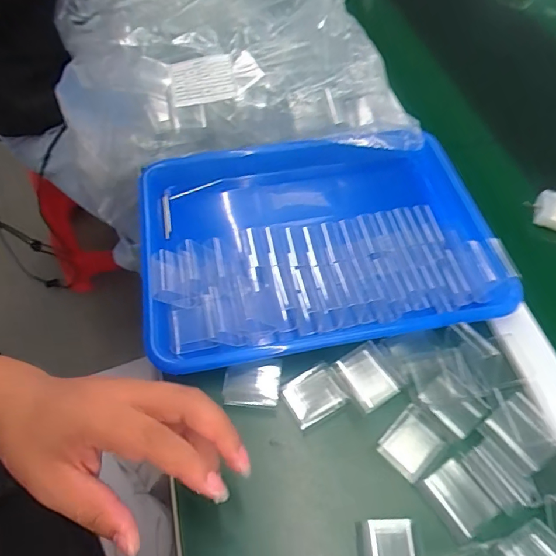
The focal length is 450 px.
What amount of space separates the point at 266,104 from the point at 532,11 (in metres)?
0.602

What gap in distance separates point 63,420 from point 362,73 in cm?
46.5

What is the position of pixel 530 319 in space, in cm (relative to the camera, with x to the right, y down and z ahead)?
(21.7, 3.6, 38.7)

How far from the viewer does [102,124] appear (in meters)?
0.527

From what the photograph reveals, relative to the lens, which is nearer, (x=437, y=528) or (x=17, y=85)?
(x=437, y=528)

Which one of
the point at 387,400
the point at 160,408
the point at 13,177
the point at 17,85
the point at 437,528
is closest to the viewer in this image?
the point at 160,408

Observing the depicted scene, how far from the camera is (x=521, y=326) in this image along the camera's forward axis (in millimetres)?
389

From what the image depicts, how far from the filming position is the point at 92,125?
0.537 m

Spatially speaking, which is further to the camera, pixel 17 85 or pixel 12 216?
pixel 12 216

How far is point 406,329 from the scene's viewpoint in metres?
0.381

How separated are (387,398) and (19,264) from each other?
3.850ft

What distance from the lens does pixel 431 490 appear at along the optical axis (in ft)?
1.079

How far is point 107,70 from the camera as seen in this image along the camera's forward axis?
20.61 inches

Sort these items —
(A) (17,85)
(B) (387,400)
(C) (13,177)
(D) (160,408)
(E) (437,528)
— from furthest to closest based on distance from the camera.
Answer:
(C) (13,177) > (A) (17,85) > (B) (387,400) > (E) (437,528) > (D) (160,408)

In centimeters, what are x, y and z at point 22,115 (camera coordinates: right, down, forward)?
(-43.4, -27.5, 76.5)

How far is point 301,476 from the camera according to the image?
341 millimetres

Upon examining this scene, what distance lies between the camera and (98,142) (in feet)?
1.708

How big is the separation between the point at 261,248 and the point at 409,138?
0.210 meters

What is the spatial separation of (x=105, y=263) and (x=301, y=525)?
3.036ft

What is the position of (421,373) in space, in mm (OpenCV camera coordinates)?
(119, 79, 372)

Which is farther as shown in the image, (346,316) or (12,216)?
(12,216)

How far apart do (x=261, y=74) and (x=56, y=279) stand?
0.968m

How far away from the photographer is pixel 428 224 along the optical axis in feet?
1.457
